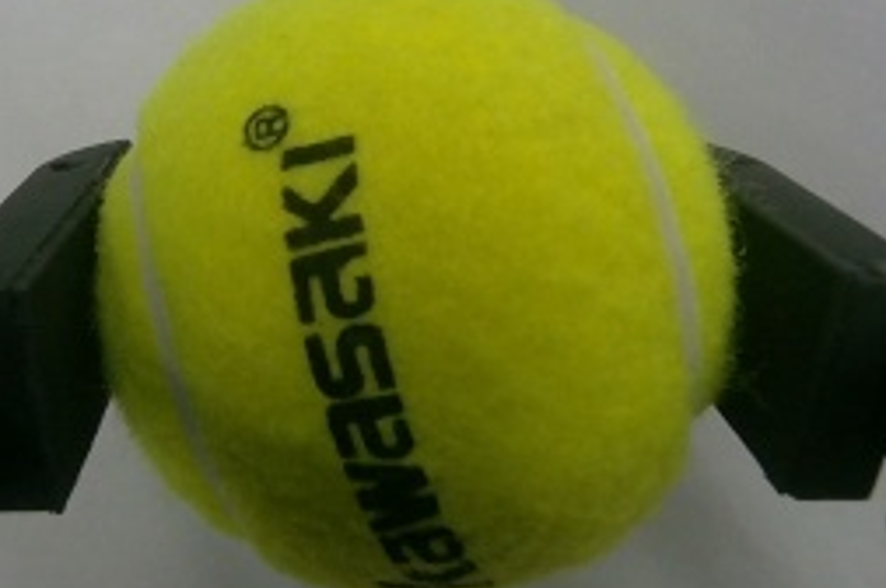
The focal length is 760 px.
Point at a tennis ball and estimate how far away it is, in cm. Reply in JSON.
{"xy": [414, 257], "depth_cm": 6.4}
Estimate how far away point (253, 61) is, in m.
0.072
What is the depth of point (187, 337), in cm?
7.1
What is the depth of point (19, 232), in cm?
8.0
